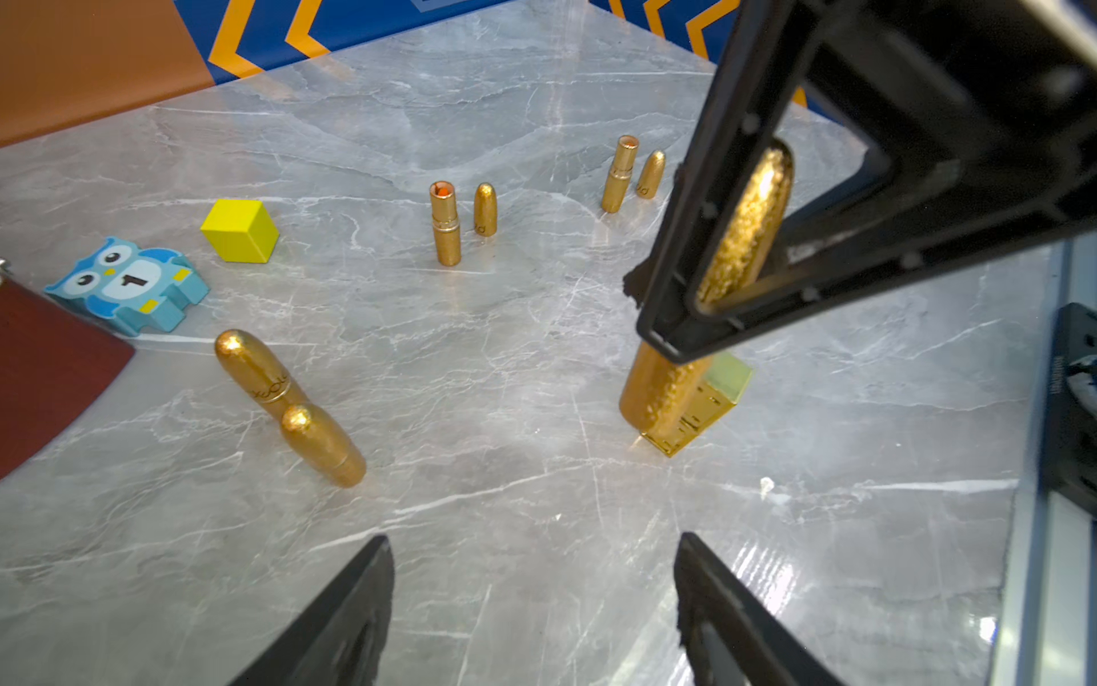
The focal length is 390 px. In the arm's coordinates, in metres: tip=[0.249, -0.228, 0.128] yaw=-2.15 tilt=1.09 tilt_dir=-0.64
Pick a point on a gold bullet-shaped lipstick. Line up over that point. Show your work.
Gold bullet-shaped lipstick: at (314, 434)
Going straight down, the gripper lands at: (511, 589)
Gap right in the image ~ -0.084 m
Gap up in the image ~ 0.045 m
Image right, in the arm's axes = (cos(yaw), sin(yaw)) = (cos(-2.15), sin(-2.15)) = (-0.547, -0.837)
Image up, in the arm's axes = (-sin(yaw), cos(yaw)) = (0.837, -0.547)
Move = gap right * image right + gap up * image up = -0.084 * (-0.547, -0.837) + 0.045 * (0.837, -0.547) = (0.084, 0.046) m
New position = tip + move = (0.249, -0.228) + (0.084, 0.046) = (0.333, -0.182) m
Length of the move = sqrt(0.084**2 + 0.046**2) = 0.096 m
Already lined up (within 0.02 m)? 0.096 >= 0.02, so no
